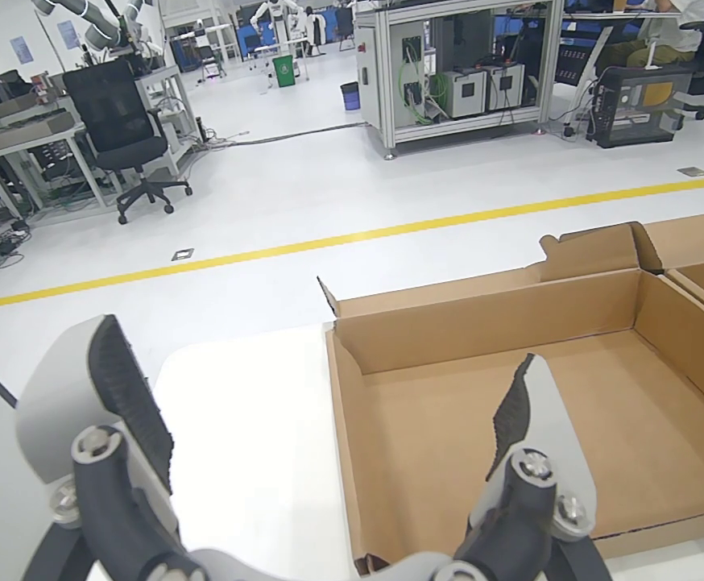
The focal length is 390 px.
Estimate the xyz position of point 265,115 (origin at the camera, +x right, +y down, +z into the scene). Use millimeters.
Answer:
(-1016, -2045, 4637)

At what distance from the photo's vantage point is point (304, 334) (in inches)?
19.12

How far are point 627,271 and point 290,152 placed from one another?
353.5cm

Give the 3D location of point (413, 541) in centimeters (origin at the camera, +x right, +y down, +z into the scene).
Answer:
(4.5, 17.8, 25.8)

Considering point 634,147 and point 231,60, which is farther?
point 231,60

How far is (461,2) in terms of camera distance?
8.774 ft

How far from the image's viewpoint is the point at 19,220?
10.358 feet

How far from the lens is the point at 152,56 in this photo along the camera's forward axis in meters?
3.66

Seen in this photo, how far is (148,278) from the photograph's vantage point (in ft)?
6.89

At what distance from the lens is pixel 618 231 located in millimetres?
430

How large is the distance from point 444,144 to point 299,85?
10.573ft

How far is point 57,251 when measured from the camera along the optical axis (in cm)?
260.0

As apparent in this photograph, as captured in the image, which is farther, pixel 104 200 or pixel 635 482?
pixel 104 200

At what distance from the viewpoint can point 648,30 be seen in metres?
2.89

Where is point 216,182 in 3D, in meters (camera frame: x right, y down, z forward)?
(-1.139, -0.910, 3.246)

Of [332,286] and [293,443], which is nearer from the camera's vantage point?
[293,443]

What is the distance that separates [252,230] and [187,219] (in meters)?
0.63

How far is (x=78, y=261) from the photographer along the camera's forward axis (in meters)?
2.42

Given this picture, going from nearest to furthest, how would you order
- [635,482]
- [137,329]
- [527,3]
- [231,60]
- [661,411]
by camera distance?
1. [635,482]
2. [661,411]
3. [137,329]
4. [527,3]
5. [231,60]

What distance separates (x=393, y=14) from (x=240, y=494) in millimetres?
3072

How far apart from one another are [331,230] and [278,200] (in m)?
0.68

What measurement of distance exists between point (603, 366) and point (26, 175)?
455.4cm

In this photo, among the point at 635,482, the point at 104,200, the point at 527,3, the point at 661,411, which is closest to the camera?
the point at 635,482
